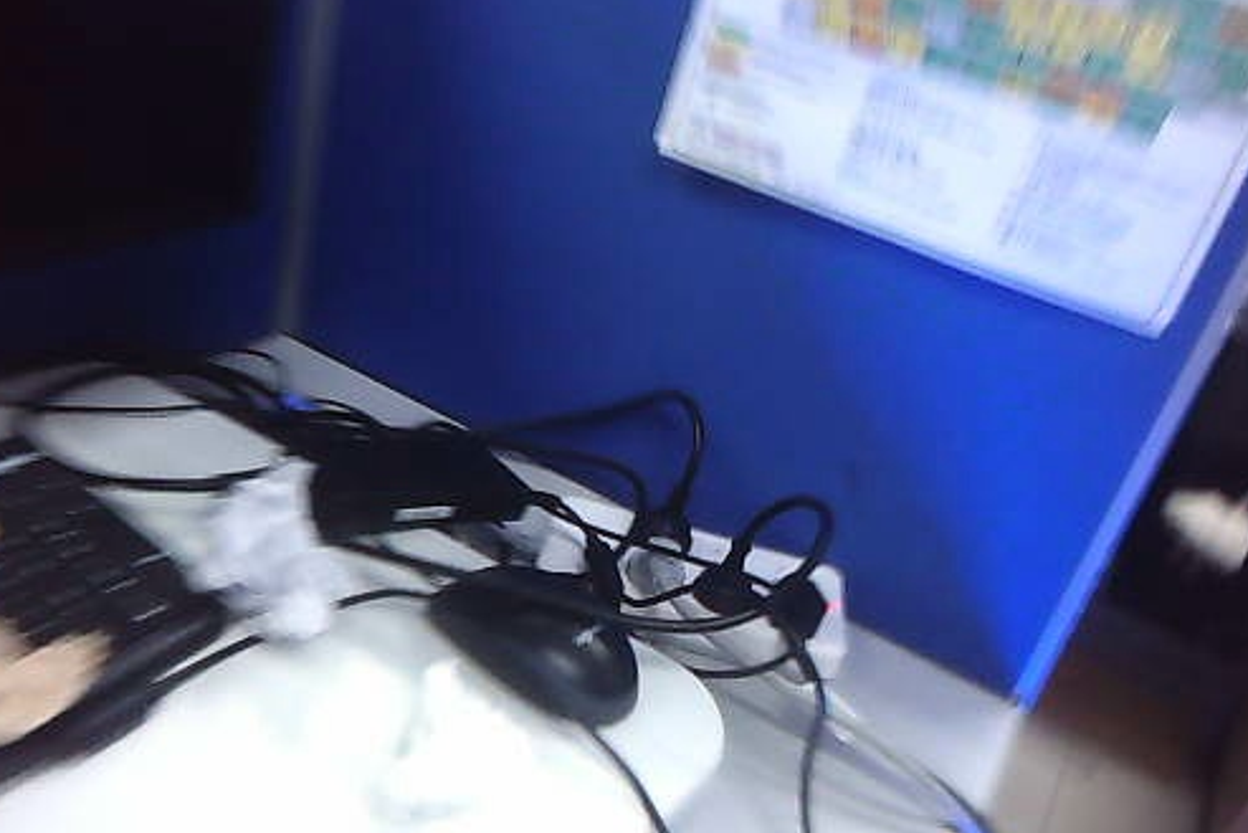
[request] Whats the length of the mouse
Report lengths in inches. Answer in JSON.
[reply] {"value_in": 3.9}
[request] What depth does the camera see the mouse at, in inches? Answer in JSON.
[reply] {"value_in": 20.1}
